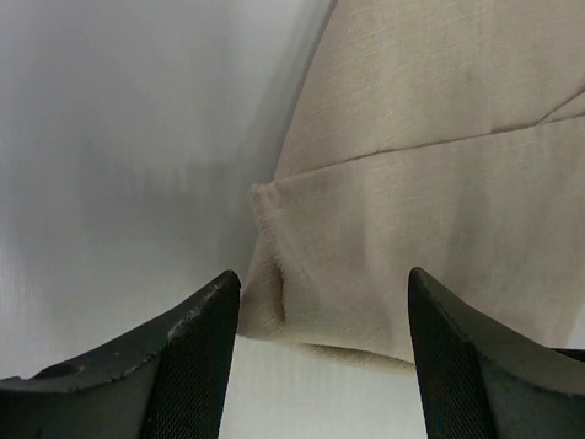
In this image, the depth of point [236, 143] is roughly 16.8 cm.
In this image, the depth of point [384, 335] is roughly 19.6 cm.
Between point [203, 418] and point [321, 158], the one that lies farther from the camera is point [321, 158].
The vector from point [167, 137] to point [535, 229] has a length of 18.8 cm.
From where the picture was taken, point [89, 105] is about 14.4 cm away.
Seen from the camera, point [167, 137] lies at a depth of 15.7 cm.
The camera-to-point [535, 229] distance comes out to 24.1 cm.
